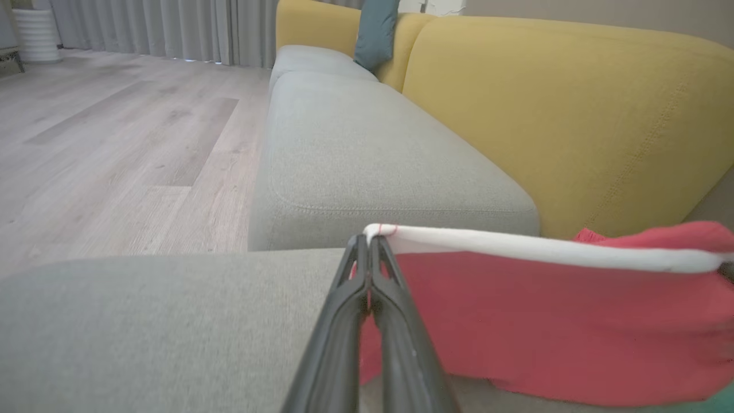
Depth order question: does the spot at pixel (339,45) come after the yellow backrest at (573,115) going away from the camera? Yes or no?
yes

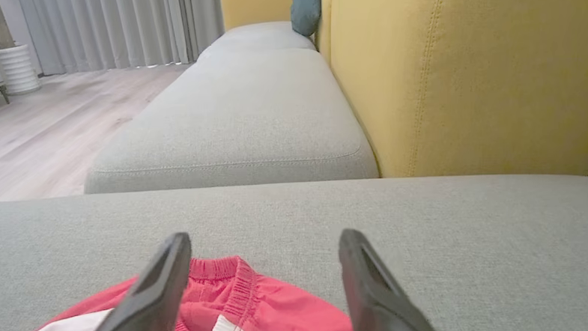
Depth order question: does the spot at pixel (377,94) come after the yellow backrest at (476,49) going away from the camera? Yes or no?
yes

